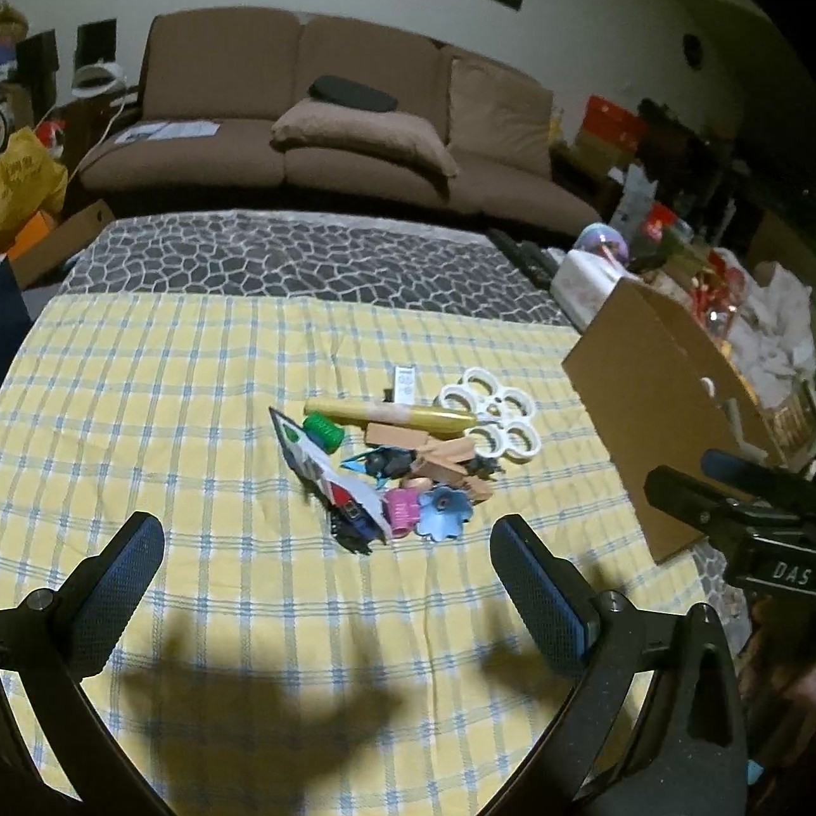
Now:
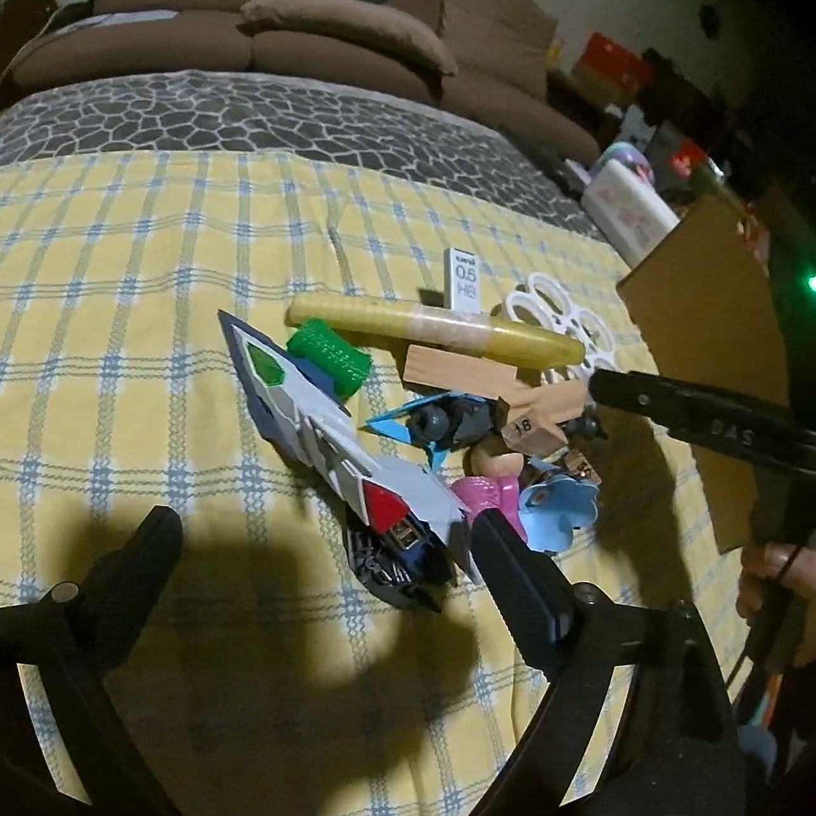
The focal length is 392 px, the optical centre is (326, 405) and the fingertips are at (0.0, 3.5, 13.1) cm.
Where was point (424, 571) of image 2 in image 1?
[365, 532]
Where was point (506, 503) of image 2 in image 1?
[409, 501]
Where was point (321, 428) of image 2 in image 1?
[313, 460]
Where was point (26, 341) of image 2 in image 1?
[162, 417]
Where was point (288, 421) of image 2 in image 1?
[300, 459]
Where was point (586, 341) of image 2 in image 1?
[506, 411]
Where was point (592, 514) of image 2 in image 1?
[471, 511]
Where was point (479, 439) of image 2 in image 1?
[406, 471]
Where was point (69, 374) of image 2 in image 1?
[190, 435]
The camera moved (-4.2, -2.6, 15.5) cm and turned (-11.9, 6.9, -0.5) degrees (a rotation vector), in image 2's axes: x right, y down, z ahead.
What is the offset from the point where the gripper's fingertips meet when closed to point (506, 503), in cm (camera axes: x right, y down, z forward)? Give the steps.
Match in image 1: (409, 501)
Lens distortion: too large to triangulate
Estimated depth ≈ 13.4 cm
Right of the camera ≈ 6.8 cm
Down from the camera ≈ 3.7 cm
Offset = (right, down, depth) − fingertips = (6.8, 3.7, 13.4) − (0.0, 3.5, 13.1) = (6.8, 0.2, 0.3) cm
Between the fingers? no
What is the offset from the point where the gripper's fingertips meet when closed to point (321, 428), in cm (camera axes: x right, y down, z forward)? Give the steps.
Match in image 1: (313, 460)
Lens distortion: small
With the camera's turn undone = (313, 460) rotated by (11.9, -6.9, 0.5) degrees = (265, 378)
Shift in x = 265 − 321 = -56 px
Pixels from centre = 265 − 326 = -61 px
Depth = (focal length × move right − pixels from centre × move ahead) ÷ shift = (392 × (-4.2) − (-61) × 15.5) ÷ (-56) = (-1646.4 − (-945.5)) ÷ (-56) = -700.9 ÷ (-56) = 12.5 cm
Right of the camera = (x − centre x) × depth ÷ focal length = (321 − 326) × 12.5 ÷ 392 = -0.2 cm
Down from the camera = (y − centre y) × depth ÷ focal length = (428 − 405) × 12.5 ÷ 392 = 0.7 cm
Offset = (right, down, depth) − fingertips = (-0.2, 0.7, 12.5) − (0.0, 3.5, 13.1) = (-0.2, -2.8, -0.6) cm
Between the fingers? no
